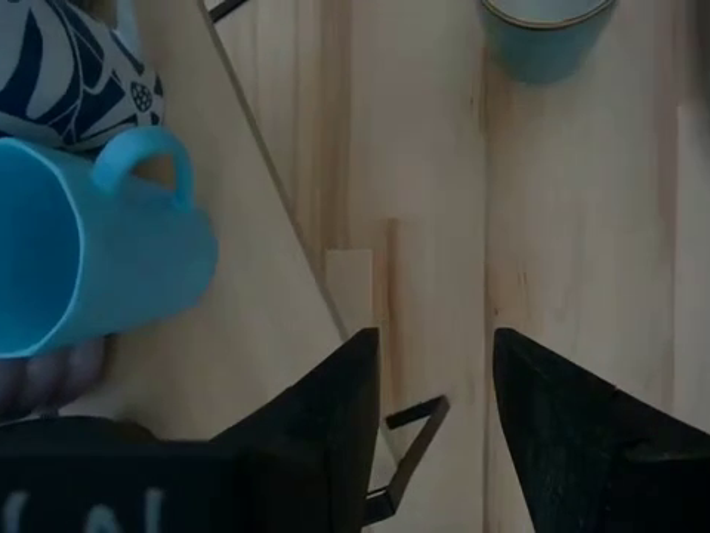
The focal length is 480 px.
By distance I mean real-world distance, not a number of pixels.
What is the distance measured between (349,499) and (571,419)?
35 millimetres

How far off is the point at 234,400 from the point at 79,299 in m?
0.11

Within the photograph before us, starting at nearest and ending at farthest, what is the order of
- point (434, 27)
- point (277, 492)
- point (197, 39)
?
point (277, 492)
point (197, 39)
point (434, 27)

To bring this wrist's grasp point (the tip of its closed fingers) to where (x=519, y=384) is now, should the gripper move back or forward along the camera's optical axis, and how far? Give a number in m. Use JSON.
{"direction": "back", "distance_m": 0.022}

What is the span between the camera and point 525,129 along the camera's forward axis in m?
0.36

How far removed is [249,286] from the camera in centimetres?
27.4

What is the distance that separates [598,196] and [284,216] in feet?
0.78

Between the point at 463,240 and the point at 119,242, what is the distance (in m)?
0.25

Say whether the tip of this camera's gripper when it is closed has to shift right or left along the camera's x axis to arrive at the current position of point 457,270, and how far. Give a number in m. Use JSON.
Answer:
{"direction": "right", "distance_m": 0.063}

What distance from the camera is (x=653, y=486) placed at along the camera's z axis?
4.9 cm

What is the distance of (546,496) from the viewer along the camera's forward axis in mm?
76

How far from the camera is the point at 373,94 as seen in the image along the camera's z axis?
1.318ft

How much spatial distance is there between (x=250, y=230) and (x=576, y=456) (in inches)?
9.11

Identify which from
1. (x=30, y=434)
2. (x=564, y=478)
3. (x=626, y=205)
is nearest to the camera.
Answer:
(x=564, y=478)

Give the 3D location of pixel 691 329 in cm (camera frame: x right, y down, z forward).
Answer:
(24.8, 4.6, 32.8)

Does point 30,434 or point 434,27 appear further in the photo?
point 434,27

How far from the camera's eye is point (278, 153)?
0.43m

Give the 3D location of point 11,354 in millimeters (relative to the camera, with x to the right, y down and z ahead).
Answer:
(-133, 34, 198)

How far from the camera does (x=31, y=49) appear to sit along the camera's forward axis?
204mm

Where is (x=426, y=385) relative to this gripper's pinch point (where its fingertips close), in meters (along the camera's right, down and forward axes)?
(0.039, 0.078, 0.282)

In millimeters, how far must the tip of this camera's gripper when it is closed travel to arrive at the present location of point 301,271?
165

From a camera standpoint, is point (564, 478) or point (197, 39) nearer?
point (564, 478)

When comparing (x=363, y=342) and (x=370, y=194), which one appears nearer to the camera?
(x=363, y=342)

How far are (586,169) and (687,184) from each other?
0.07 metres

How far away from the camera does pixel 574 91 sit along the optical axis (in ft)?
1.15

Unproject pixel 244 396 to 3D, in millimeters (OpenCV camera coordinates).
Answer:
(-61, 73, 275)

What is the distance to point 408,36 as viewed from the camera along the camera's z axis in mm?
392
